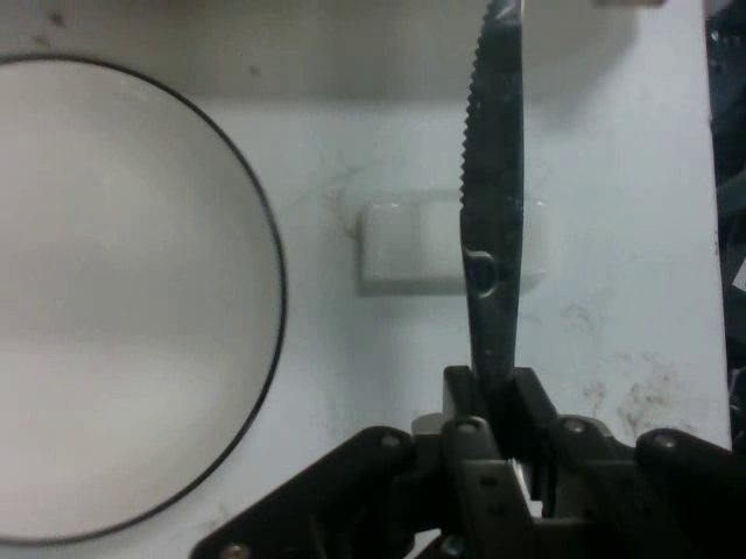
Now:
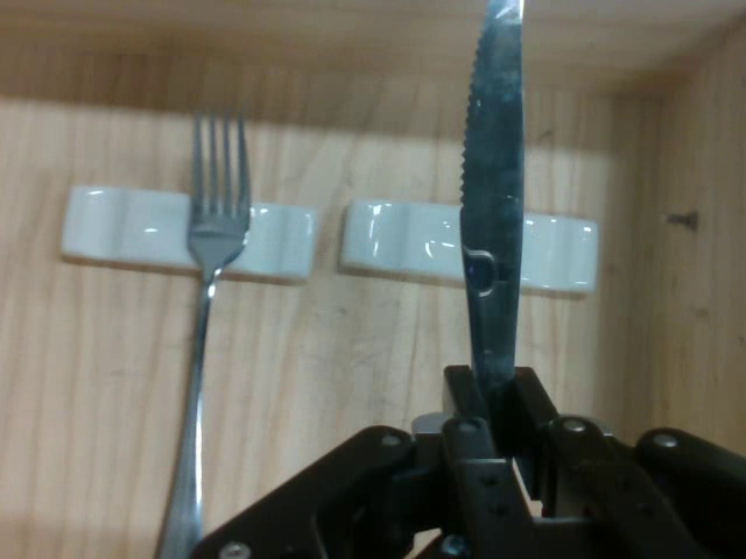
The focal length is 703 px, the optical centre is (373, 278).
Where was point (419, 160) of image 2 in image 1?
out of view
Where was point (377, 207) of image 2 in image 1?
out of view
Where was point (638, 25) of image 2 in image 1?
out of view
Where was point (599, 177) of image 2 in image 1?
out of view
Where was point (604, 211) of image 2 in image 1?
out of view
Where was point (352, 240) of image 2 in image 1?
out of view
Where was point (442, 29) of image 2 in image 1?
out of view
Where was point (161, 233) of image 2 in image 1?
out of view
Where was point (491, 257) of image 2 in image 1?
moved
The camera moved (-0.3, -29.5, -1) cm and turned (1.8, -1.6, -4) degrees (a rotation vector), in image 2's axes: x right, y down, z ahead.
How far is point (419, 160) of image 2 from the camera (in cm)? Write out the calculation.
Match in image 1: out of view, so can't triangulate
Estimated depth ~ 33.3 cm
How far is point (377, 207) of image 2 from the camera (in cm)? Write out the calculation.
Match in image 1: out of view, so can't triangulate
Estimated depth ~ 32.1 cm
